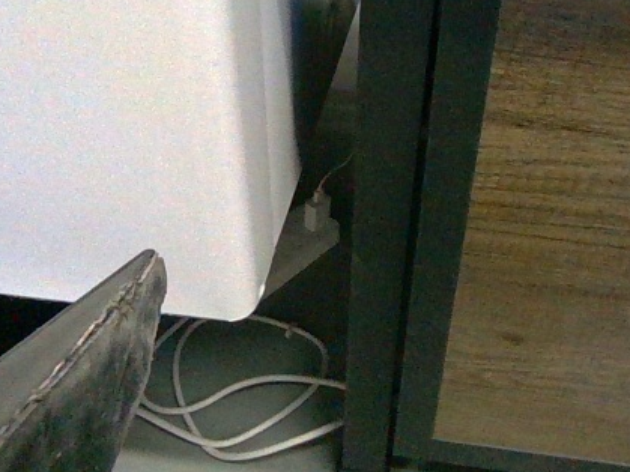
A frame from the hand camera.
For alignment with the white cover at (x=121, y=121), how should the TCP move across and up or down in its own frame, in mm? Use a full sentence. The in-plane displacement from the gripper axis to the white cover at (x=121, y=121) amounts to 116 mm left and 59 mm down.
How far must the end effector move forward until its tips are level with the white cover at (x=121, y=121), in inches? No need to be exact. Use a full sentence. The forward distance from the fingertips along the gripper's pointing direction to the white cover at (x=121, y=121) is 7 in.
